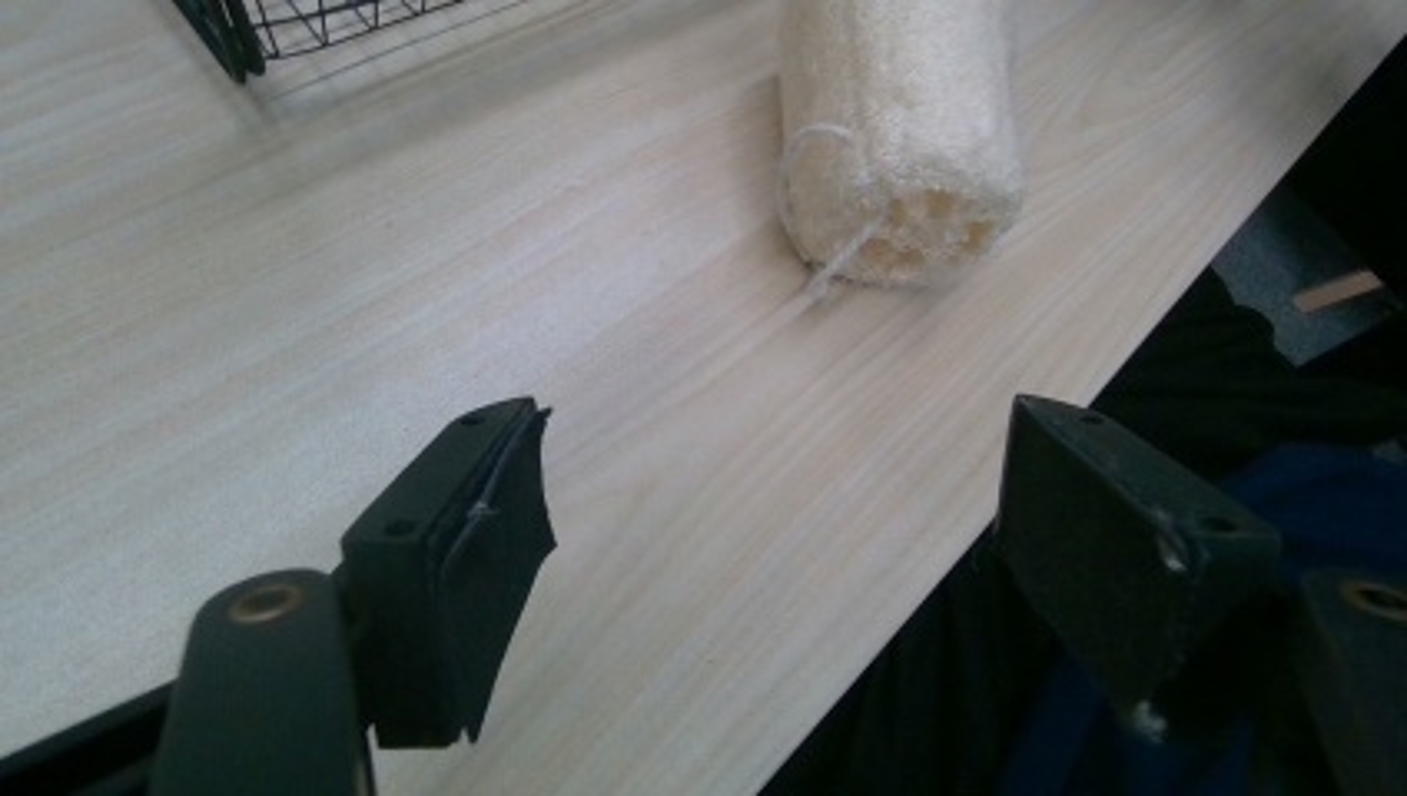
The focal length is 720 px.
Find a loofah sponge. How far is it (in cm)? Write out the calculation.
Pixel: (900, 187)
Opposite edges: (788, 142), (1017, 142)
Apparent size = 1017 − 788 = 229 px
Actual size ≈ 5.5 cm
Distance from the camera = focal length × actual size / apparent size = 720 × 5.5 / 229 = 17.3 cm
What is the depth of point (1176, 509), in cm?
6.9
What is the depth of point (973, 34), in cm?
17.2
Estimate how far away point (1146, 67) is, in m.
0.299
